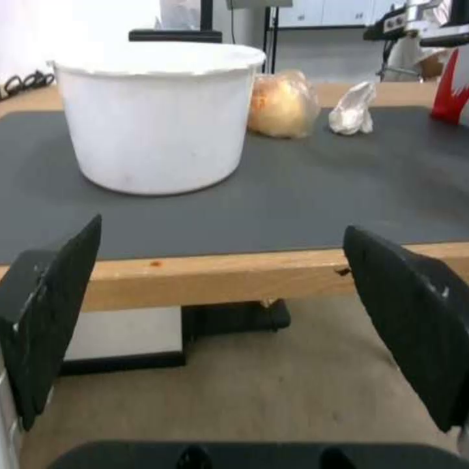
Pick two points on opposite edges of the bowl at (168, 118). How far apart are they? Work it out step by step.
Real size ≈ 18.3 cm
Endpoints: (66, 118), (247, 118)
Apparent size = 247 - 66 = 181 px
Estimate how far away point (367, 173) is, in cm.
36.1
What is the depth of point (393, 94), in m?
0.702
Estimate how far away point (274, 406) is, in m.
1.041
